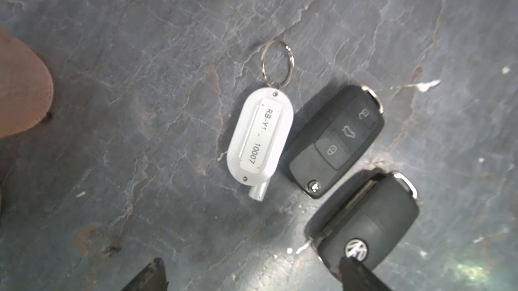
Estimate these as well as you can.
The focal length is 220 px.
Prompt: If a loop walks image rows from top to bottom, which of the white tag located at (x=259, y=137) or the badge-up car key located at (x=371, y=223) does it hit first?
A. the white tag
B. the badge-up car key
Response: A

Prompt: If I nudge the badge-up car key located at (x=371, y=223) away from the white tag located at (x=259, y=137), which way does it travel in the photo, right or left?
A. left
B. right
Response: B

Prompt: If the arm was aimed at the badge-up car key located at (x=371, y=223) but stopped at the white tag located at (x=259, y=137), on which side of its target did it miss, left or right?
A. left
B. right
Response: A

